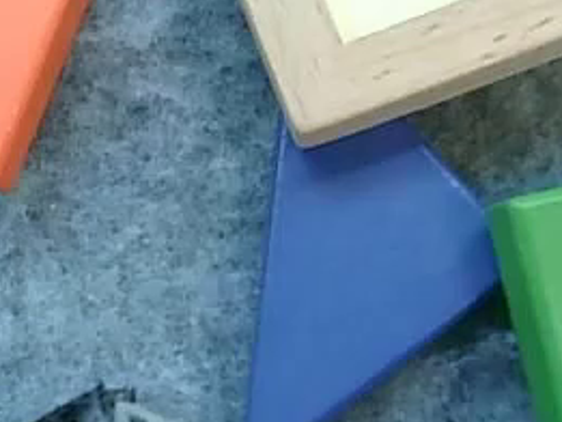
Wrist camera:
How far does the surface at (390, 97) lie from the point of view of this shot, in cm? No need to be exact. 12 centimeters
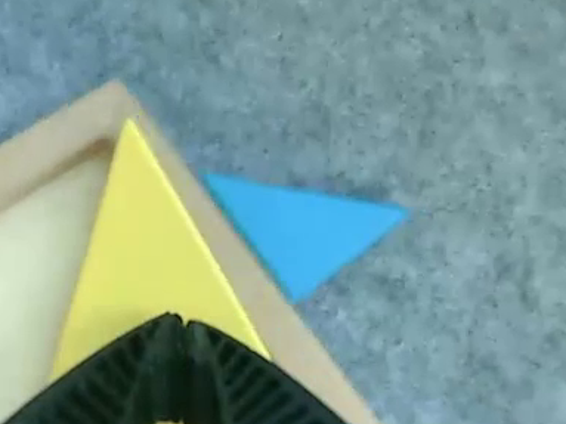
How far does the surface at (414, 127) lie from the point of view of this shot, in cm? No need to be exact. 16 centimeters
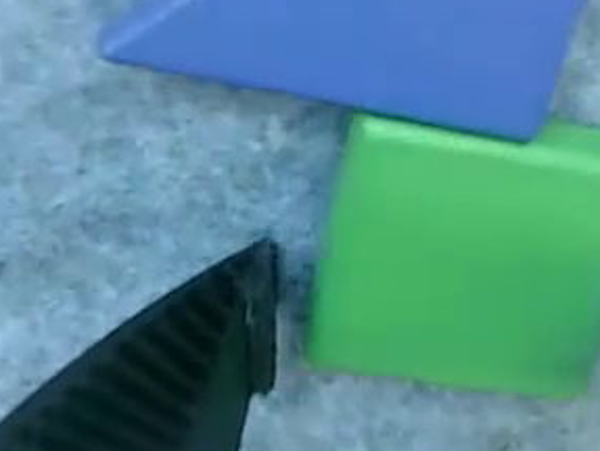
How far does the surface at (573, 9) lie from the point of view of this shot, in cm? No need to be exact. 9 centimeters
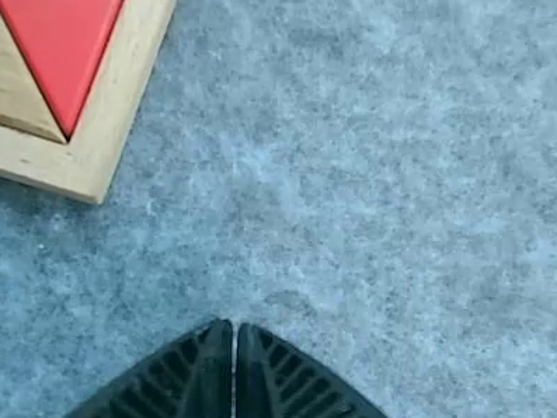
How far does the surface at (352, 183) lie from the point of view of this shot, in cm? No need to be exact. 15 centimeters
